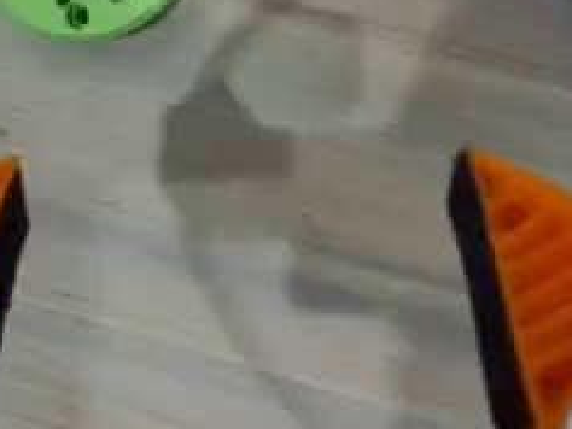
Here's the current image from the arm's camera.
What distance separates point 129,406 from the camera? [meters]
0.390
So how far away from us is point 104,324 in this picture? [meters]
0.382
I'm checking: point 216,186 further than 0.2 m from the camera? Write 1 for yes and 0 for no.
1
Depth to point 459,341, please. [meters]
0.370
What distance is point 281,51 from the camera at? [meters]
0.346
